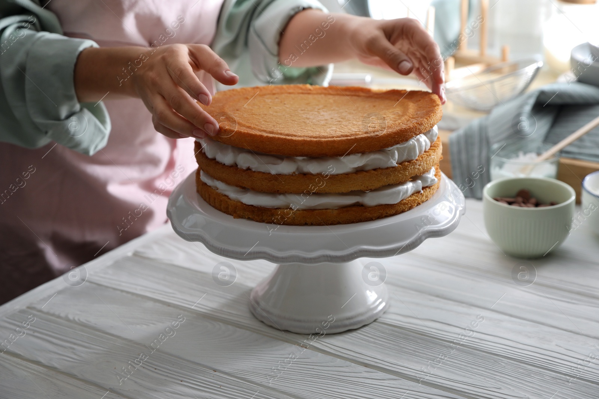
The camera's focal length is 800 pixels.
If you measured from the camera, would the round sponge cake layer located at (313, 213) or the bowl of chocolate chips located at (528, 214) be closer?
the round sponge cake layer
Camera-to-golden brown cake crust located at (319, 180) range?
approx. 30.1 in
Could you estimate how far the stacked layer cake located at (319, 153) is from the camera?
approx. 29.8 in
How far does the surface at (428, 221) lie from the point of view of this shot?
approx. 30.6 in
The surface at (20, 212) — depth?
approx. 39.9 in
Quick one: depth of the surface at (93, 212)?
approx. 41.9 in
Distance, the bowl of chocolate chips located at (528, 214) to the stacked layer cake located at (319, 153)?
approx. 12.2 in
